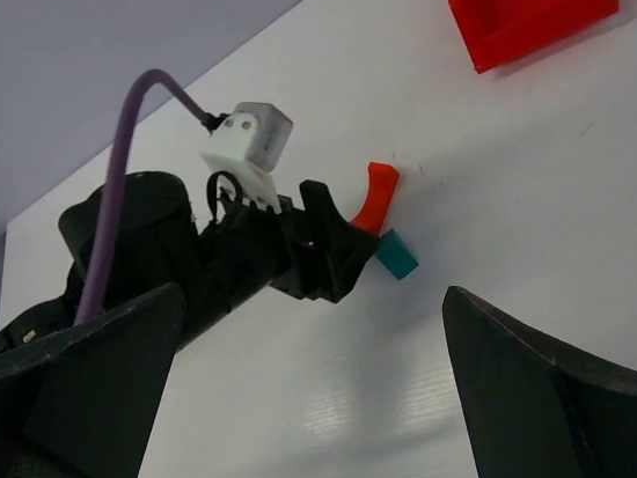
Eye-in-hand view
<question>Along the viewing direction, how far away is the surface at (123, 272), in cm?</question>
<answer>~25.5 cm</answer>
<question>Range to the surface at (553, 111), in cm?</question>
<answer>~39.8 cm</answer>
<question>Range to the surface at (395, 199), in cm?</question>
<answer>~46.2 cm</answer>
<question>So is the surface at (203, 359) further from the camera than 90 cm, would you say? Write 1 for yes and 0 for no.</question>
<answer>0</answer>
